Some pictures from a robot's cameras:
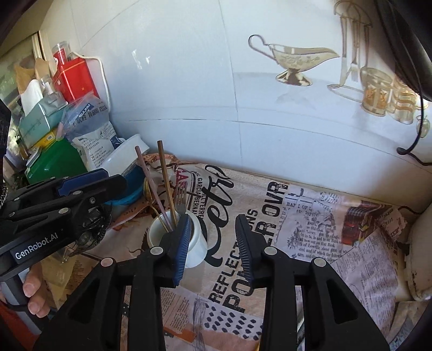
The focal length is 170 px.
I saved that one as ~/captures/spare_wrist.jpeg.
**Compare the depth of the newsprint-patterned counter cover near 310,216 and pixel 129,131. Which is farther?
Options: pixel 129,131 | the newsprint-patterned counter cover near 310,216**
pixel 129,131

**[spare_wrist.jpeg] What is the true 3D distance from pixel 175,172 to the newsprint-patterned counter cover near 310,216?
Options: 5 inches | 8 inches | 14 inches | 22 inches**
14 inches

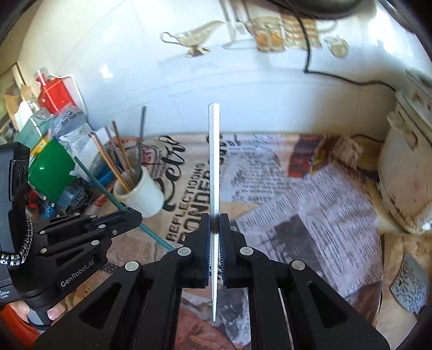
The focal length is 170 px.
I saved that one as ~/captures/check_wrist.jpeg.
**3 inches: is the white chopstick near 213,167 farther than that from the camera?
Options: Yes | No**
Yes

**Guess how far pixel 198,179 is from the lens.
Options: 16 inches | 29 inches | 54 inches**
16 inches

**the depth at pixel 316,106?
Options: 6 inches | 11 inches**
11 inches

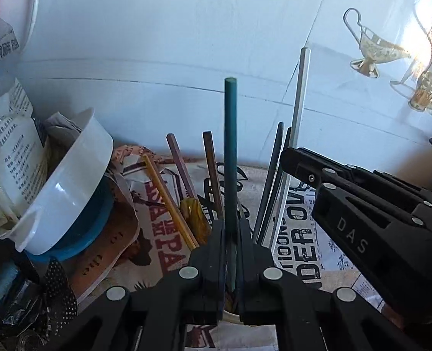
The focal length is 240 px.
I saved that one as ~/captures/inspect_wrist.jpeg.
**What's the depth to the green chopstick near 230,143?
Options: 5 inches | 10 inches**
5 inches

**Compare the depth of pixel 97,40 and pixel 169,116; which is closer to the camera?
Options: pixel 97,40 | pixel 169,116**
pixel 97,40

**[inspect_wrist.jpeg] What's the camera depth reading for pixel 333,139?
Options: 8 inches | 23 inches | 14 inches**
14 inches

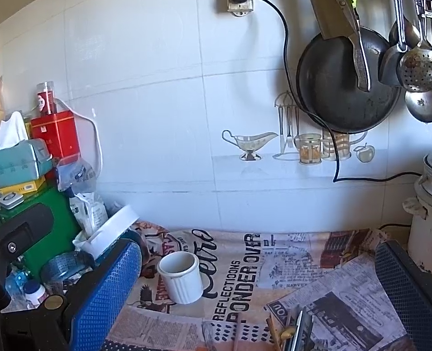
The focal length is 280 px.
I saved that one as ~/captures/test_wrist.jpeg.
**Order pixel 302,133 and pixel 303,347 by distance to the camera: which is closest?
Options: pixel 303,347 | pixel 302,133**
pixel 303,347

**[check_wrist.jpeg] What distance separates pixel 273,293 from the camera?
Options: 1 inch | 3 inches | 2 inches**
2 inches

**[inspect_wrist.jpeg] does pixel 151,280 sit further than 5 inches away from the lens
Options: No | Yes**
Yes

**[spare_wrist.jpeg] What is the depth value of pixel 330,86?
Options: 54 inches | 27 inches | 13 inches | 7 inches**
7 inches

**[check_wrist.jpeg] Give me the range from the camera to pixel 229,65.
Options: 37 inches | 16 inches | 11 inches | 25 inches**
11 inches

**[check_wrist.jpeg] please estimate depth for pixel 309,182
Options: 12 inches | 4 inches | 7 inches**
12 inches

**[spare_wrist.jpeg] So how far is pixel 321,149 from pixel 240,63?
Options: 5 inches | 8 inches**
8 inches

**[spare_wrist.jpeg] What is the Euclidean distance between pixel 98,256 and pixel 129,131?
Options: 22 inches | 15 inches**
15 inches

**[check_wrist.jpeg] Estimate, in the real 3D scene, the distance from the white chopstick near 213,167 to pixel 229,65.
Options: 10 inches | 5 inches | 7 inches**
10 inches

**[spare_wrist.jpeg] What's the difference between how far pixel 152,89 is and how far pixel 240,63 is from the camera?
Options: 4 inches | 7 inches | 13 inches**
4 inches

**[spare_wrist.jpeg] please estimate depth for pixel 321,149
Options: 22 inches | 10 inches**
10 inches

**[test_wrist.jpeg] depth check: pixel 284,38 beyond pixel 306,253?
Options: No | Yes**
No

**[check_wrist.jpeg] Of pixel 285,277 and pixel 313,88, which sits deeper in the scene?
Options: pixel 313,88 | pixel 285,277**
pixel 313,88

